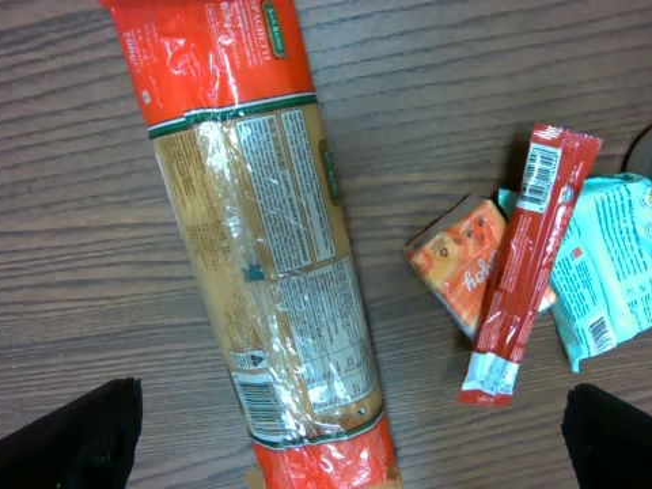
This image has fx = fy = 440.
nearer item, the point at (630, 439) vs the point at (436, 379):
point at (630, 439)
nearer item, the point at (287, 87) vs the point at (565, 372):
point at (287, 87)
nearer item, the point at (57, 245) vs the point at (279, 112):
point at (279, 112)
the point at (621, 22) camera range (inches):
9
